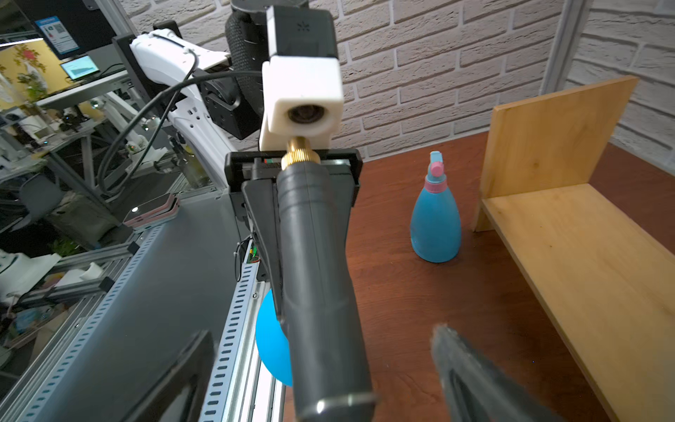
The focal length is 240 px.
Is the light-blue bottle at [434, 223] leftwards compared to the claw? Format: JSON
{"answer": false}
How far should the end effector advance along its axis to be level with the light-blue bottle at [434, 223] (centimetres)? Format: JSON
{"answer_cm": 27.0}
